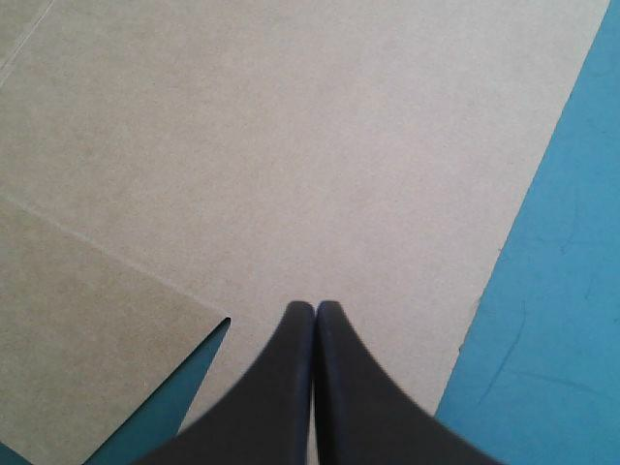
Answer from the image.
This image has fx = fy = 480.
What depth would a depth sensor at the camera report for the spot at pixel (372, 228)? Use cm. No need to be exact. Leave out the unit.
24
What's the length of the vector from the spot at pixel (102, 101) to the spot at pixel (121, 135)? Use cm. No need to be exact. Leave out the unit.
2
What's the distance from my viewpoint to the spot at pixel (102, 101)? Use cm. No need to be exact. Leave out the unit.
26
Depth of the spot at pixel (466, 436) from the viewer? Use cm. No need to be exact. Leave out the unit.
21
